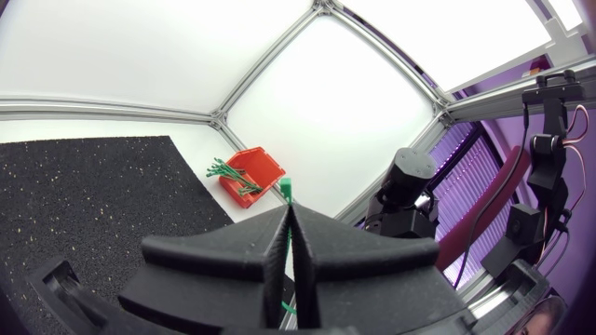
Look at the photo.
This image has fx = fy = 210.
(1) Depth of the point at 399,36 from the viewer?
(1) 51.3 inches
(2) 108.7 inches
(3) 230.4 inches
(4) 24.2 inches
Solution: (4)
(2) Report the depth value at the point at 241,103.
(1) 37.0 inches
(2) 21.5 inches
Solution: (1)
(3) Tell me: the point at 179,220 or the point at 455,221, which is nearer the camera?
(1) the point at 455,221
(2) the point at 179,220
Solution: (2)
